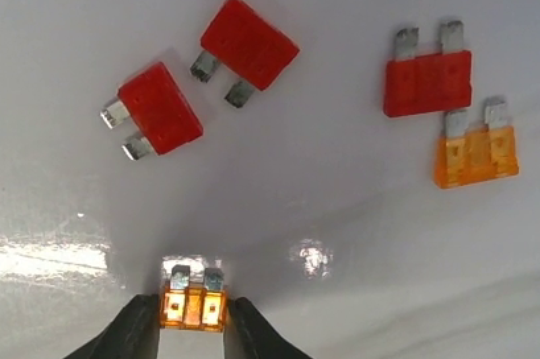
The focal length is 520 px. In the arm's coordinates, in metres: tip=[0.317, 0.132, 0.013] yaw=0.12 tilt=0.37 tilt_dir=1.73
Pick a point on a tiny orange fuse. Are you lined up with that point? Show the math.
Tiny orange fuse: at (474, 156)
Spot straight below the gripper: (180, 307)
Gap right in the image ≈ 0.073 m
Gap up in the image ≈ 0.046 m
Image right, in the arm's axes = (cos(yaw), sin(yaw)) = (cos(0.12), sin(0.12)) = (0.993, 0.120)
Image up, in the arm's axes = (-sin(yaw), cos(yaw)) = (-0.120, 0.993)
Move = gap right × image right + gap up × image up = 0.073 × (0.993, 0.120) + 0.046 × (-0.120, 0.993) = (0.067, 0.054) m
Goal = tip + move = (0.317, 0.132) + (0.067, 0.054) = (0.384, 0.186) m
Length of the move = √(0.067² + 0.054²) = 0.086 m
Lined up (within 0.02 m)? 0.086 ≥ 0.02, so no
